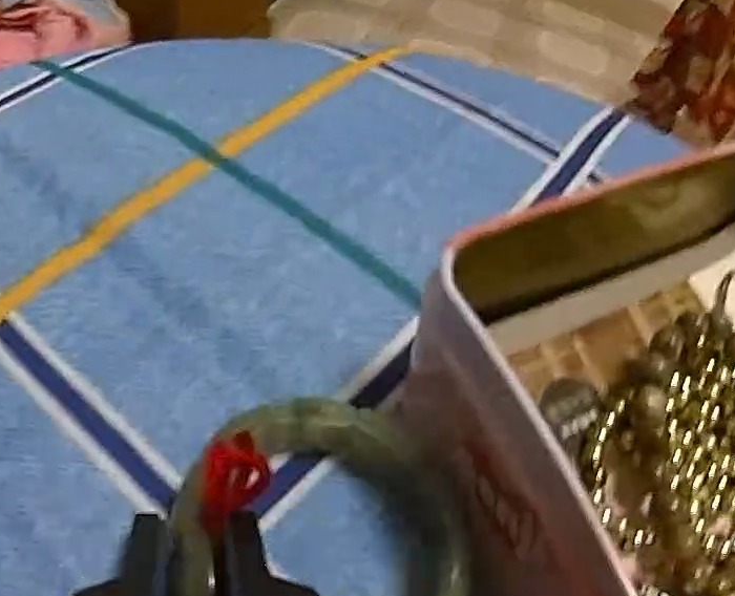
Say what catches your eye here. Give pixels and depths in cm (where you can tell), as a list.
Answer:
- green jade bangle (445, 568)
- open tin box (475, 389): 11.1 cm

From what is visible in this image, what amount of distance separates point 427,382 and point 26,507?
88 millimetres

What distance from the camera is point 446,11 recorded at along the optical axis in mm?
1617

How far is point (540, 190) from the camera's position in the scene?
197 mm

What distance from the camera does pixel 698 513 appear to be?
125 millimetres

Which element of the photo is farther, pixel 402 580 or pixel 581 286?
pixel 581 286

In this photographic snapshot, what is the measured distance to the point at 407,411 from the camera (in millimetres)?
136

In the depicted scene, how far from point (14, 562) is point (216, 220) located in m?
0.10

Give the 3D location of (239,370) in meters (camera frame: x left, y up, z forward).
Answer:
(0.030, -0.017, 0.147)

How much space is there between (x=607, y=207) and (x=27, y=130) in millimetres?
173

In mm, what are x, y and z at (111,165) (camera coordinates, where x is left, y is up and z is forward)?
(74, 41, 179)

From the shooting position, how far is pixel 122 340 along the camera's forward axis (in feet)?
0.48

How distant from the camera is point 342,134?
19.9 cm

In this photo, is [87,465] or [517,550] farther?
[87,465]

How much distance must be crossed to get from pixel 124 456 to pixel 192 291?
4.7 centimetres

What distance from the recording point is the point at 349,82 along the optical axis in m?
0.22

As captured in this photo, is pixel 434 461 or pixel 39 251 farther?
pixel 39 251

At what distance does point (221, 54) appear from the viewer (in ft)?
0.72
